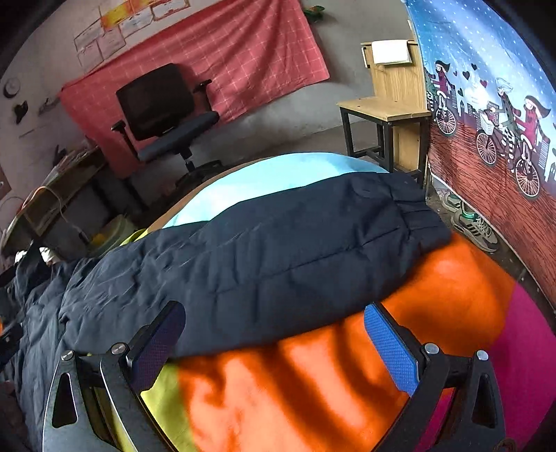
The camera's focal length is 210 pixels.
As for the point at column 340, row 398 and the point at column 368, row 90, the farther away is the point at column 368, row 90.
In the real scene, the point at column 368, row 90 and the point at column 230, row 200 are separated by 75.7 inches, point to point.
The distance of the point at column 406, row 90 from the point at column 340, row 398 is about 43.2 inches.
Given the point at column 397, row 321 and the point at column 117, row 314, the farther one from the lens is the point at column 117, row 314.
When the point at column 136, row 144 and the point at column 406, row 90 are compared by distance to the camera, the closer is the point at column 406, row 90.
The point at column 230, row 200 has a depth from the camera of 11.0 inches.
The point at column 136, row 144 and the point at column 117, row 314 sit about 60.6 inches from each other.
